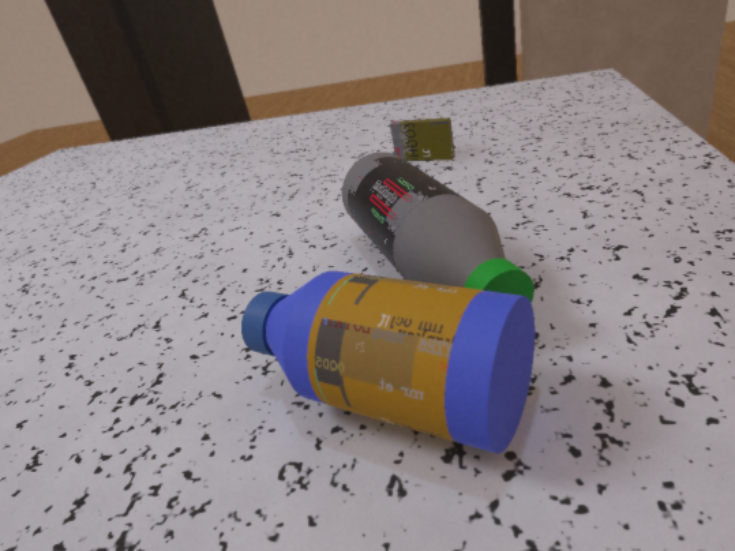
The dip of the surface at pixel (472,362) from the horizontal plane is 43 degrees.
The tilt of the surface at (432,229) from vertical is 53 degrees.
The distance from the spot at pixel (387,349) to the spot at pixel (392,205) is 12.5 centimeters.
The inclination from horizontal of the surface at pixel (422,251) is 61 degrees.
